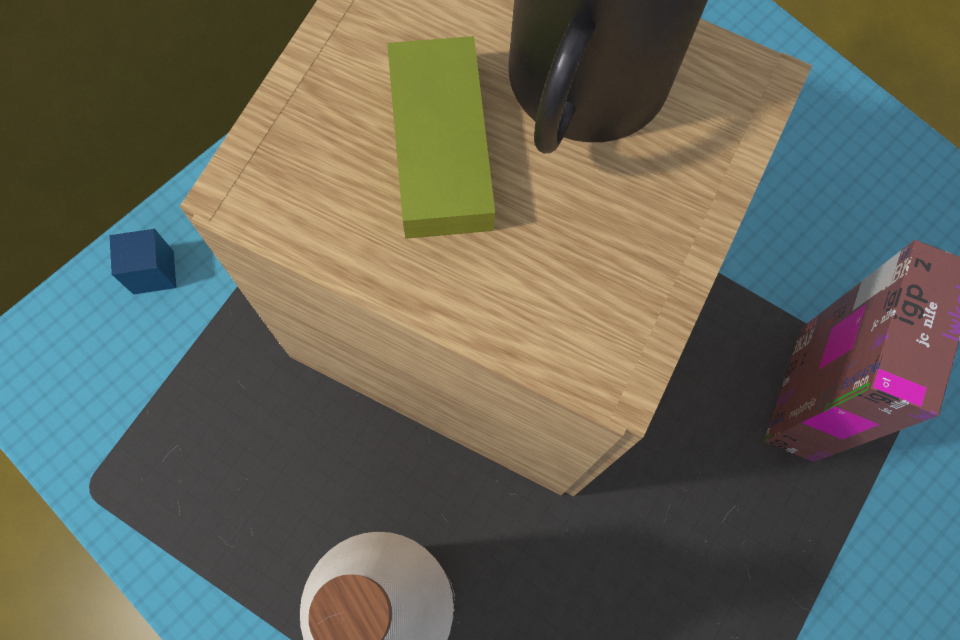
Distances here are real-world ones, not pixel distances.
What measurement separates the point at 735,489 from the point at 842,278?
0.629 feet

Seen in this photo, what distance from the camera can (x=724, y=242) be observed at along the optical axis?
425 mm

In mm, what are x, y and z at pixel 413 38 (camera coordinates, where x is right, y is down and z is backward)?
(-34, -145, -455)

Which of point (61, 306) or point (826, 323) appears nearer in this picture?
point (826, 323)

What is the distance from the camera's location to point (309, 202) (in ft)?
1.402

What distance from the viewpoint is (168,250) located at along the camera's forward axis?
2.222 feet

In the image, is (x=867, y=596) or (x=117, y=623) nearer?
(x=867, y=596)

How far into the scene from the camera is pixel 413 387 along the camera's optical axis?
53.8cm

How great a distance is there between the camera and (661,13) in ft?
1.131

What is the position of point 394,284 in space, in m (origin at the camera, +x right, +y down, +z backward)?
(-0.040, -0.017, -0.416)

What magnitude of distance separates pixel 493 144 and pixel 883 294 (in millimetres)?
260

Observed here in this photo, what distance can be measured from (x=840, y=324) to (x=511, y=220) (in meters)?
0.280

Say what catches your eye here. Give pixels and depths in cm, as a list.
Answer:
- box (873, 357): 50.1 cm
- mug (608, 68): 37.8 cm

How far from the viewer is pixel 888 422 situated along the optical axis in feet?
1.710

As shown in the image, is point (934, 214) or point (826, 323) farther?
point (934, 214)

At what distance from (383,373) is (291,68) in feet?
0.623

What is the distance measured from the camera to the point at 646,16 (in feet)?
1.130

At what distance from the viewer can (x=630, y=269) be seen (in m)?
0.421
